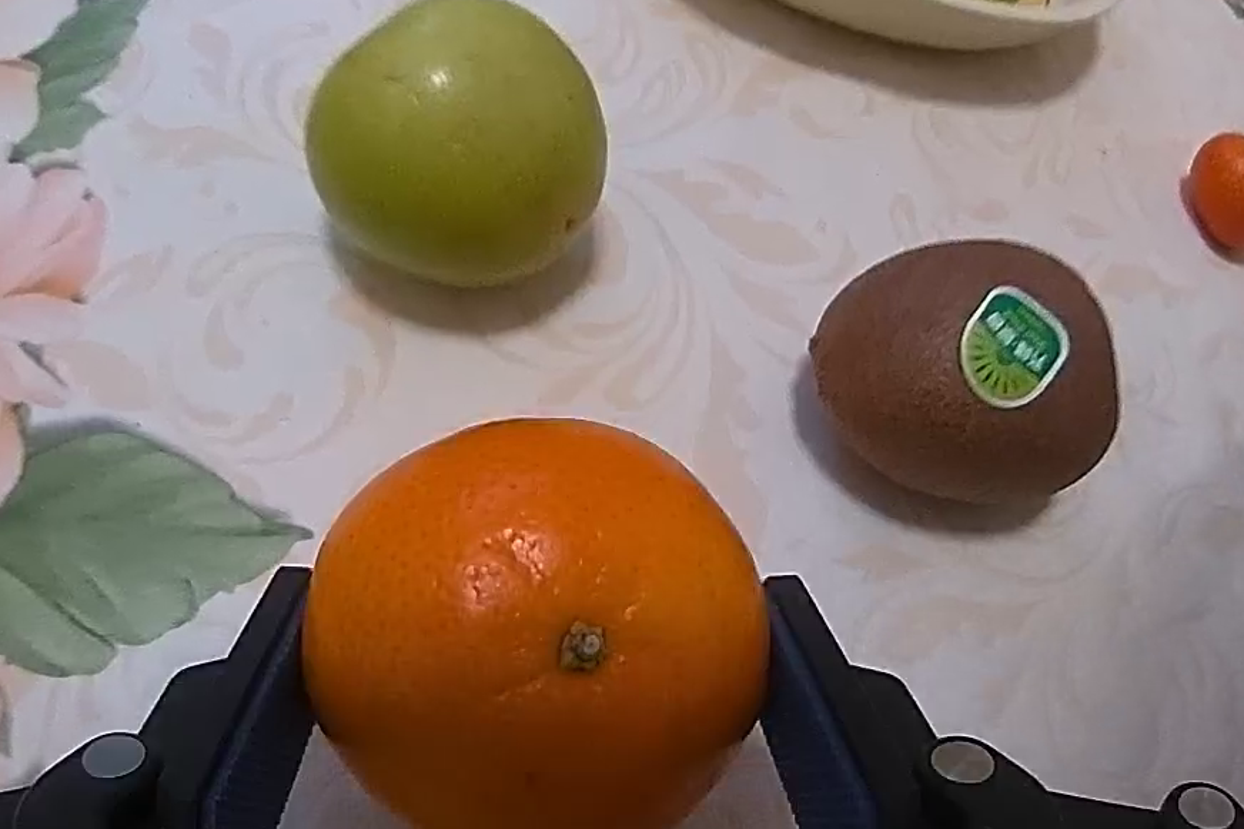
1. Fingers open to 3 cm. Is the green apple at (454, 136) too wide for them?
yes
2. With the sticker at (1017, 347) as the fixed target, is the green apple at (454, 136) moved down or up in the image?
down
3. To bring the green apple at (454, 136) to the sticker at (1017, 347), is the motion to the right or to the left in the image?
right
